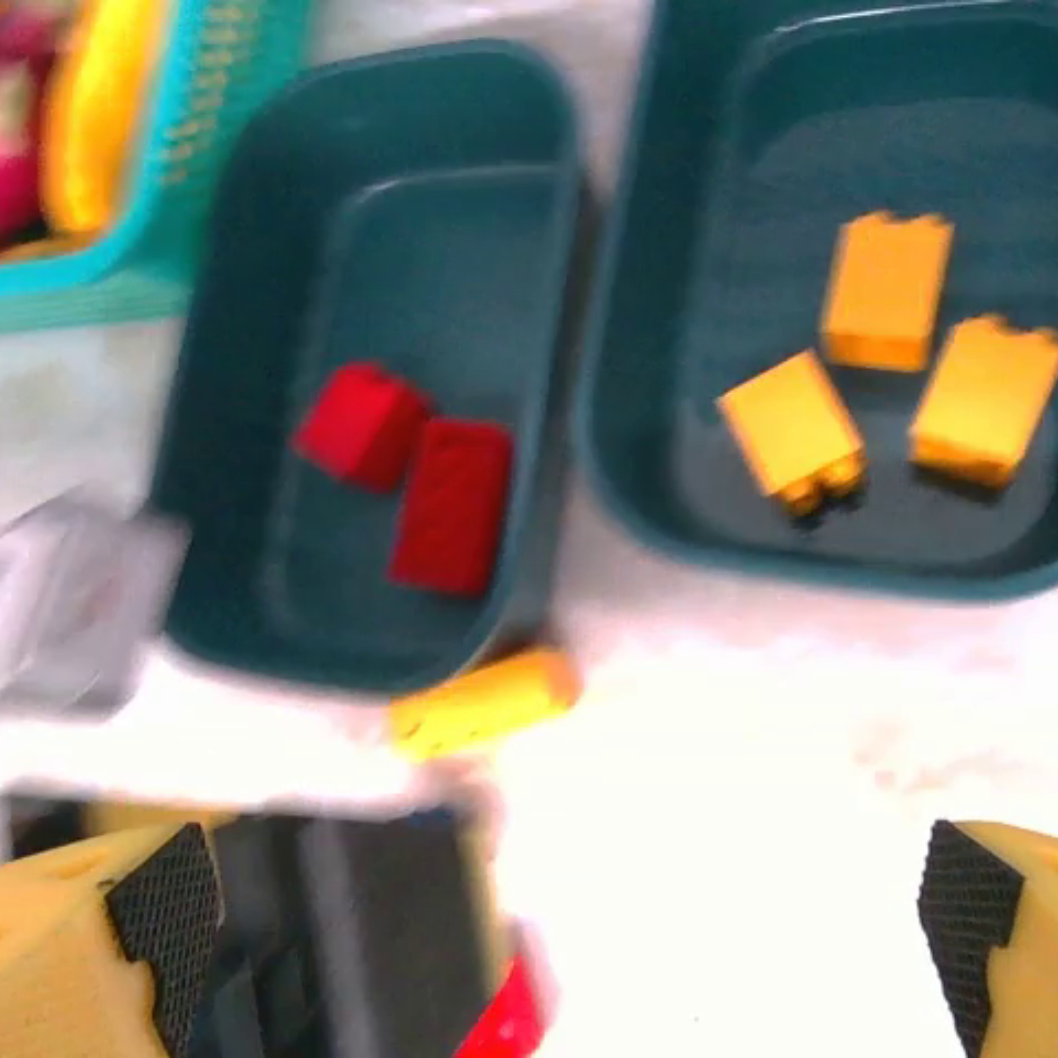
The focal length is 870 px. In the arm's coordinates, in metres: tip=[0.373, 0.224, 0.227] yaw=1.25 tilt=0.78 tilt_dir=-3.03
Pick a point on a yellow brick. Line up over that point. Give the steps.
Yellow brick: at (887, 265)
Going straight down, the gripper lands at: (818, 786)
Error right in the image ≈ 0.038 m
Error up in the image ≈ 0.163 m
Image right, in the arm's axes = (cos(yaw), sin(yaw)) = (cos(1.25), sin(1.25)) = (0.315, 0.949)
Image up, in the arm's axes = (-sin(yaw), cos(yaw)) = (-0.949, 0.315)
Move = error right × image right + error up × image up = 0.038 × (0.315, 0.949) + 0.163 × (-0.949, 0.315) = (-0.143, 0.087) m
New position = tip + move = (0.373, 0.224) + (-0.143, 0.087) = (0.230, 0.311) m
Length of the move = √((-0.143)² + 0.087²) = 0.167 m
Lined up before moving (within 0.02 m)? 0.167 ≥ 0.02, so no
